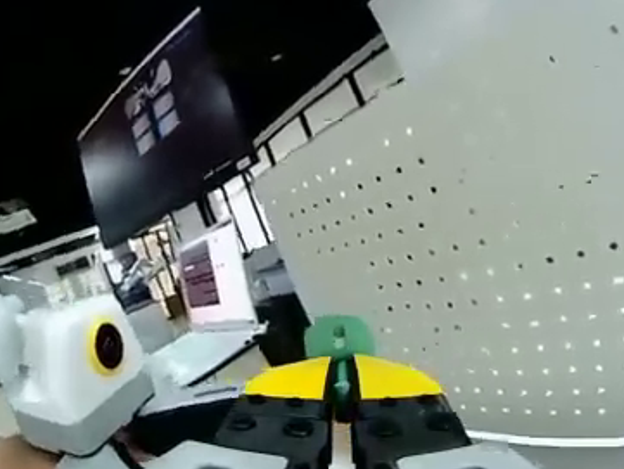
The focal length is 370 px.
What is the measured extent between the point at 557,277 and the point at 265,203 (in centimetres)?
36.9

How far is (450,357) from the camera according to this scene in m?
0.331

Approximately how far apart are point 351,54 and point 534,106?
3.893 m

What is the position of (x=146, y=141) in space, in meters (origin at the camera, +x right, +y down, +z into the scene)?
(-0.379, -0.200, 0.748)

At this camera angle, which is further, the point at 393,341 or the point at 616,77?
the point at 393,341

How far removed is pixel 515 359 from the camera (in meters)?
0.273

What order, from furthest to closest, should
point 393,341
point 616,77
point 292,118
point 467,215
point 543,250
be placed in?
point 292,118 > point 393,341 > point 467,215 > point 543,250 > point 616,77

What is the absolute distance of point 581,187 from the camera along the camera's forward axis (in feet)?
0.626

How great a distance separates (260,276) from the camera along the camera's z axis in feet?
11.087

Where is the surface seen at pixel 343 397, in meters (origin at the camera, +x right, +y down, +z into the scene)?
(0.009, 0.050, 0.103)

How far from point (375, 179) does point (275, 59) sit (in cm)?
356.0

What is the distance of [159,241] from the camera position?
431.2cm

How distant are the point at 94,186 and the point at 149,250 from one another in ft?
12.995

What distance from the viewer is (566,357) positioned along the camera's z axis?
0.234 metres

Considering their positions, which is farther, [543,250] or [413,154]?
[413,154]

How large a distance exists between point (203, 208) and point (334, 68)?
3.493 m

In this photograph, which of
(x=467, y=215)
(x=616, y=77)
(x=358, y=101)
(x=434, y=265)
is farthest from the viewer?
(x=358, y=101)

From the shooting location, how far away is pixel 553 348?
0.792ft

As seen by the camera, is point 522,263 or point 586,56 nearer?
point 586,56

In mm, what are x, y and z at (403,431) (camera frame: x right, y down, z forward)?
(18, 43, 68)

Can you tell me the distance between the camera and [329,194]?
385 mm

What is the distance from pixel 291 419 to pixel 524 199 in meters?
0.226

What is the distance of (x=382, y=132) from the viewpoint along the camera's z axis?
0.992 ft
